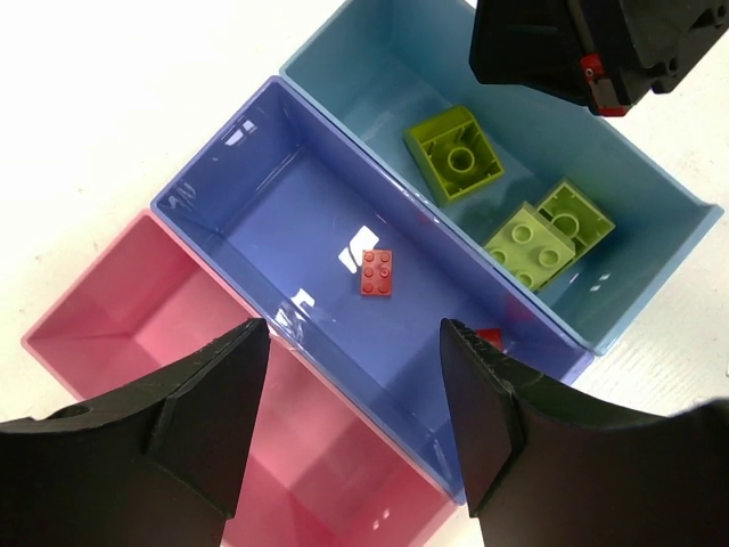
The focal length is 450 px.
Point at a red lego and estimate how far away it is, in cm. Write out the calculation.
Pixel: (376, 261)
Edge pixels: (377, 250), (377, 295)
Size in the image = 295 - 250 = 45 px
Real size ~ 2.3 cm
Distance from the camera = focal length * real size / size in the image = 450 * 2.3 / 45 = 23.0 cm
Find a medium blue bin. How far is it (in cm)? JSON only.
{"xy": [385, 65], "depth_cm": 23.7}
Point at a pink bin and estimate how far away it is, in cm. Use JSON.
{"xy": [327, 483], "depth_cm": 23.0}
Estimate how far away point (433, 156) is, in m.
0.228
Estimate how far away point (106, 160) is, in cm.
24.8
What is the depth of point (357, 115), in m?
0.242
